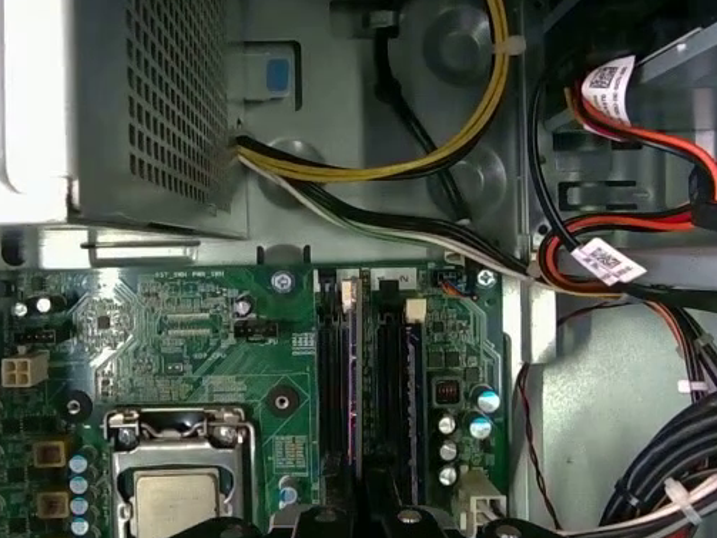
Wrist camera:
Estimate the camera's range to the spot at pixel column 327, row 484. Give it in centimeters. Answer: The depth is 13.6 cm.
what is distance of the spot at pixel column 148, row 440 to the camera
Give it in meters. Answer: Around 0.195 m.
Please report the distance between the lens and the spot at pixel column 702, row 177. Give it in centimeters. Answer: It's 14.0 cm away.
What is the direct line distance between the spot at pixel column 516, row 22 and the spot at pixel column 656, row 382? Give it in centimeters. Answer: approx 14.9 cm
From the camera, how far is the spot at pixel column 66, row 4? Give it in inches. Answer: Its depth is about 2.3 in.
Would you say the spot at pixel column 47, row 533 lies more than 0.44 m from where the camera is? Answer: no
